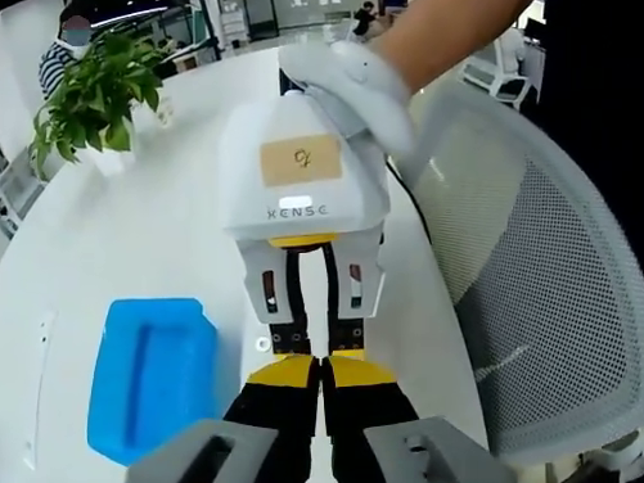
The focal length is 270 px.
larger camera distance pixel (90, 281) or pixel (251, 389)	Pixel (90, 281).
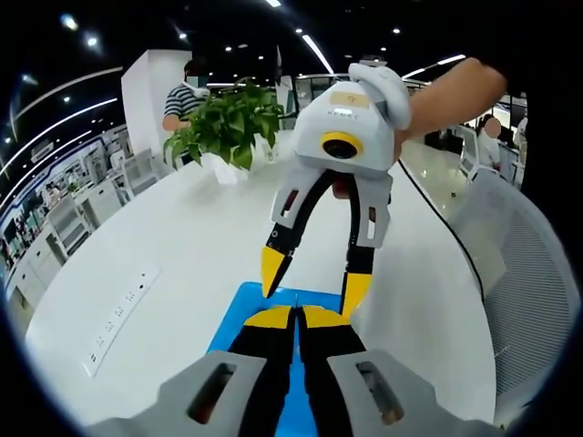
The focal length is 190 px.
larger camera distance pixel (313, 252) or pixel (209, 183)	Pixel (209, 183).
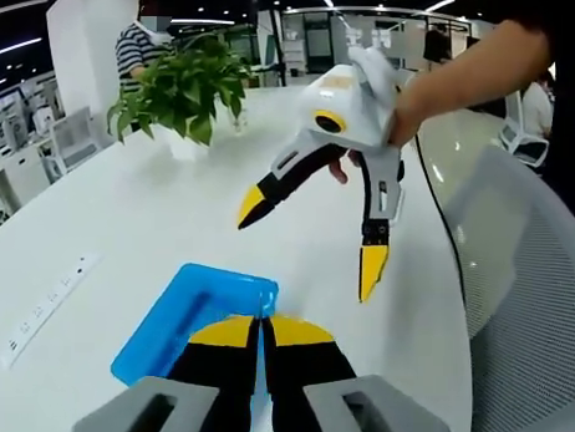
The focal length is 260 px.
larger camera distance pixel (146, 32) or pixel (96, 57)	Pixel (96, 57).
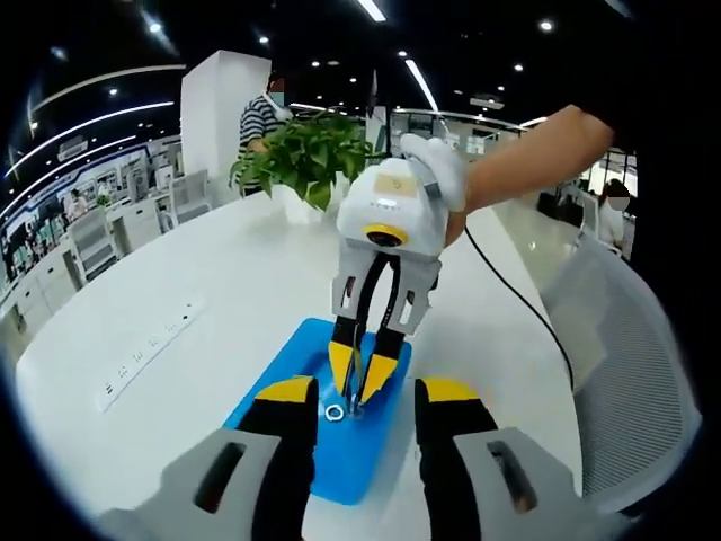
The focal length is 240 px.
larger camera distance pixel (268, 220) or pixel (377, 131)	Pixel (377, 131).
